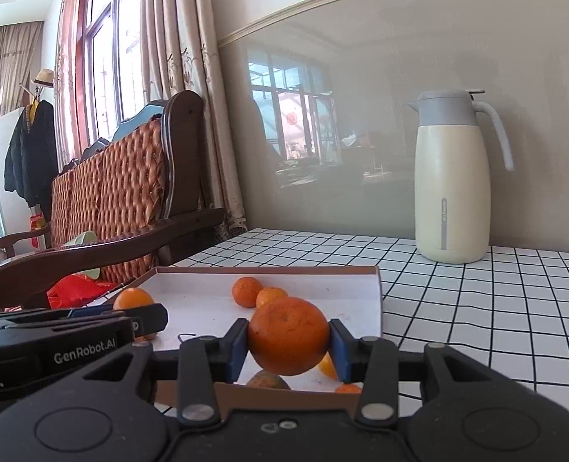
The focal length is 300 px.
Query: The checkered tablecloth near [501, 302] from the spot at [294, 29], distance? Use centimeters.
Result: Around 70.1cm, point to point.
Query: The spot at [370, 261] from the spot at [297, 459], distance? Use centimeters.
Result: Around 46.8cm, point to point.
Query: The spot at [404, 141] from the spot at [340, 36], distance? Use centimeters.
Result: Around 27.7cm, point to point.
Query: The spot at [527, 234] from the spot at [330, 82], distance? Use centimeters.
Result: Around 51.1cm, point to point.
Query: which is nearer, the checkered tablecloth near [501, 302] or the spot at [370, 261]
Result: The checkered tablecloth near [501, 302] sits closer.
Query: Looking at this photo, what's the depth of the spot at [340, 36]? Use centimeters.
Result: That's 56.5cm.
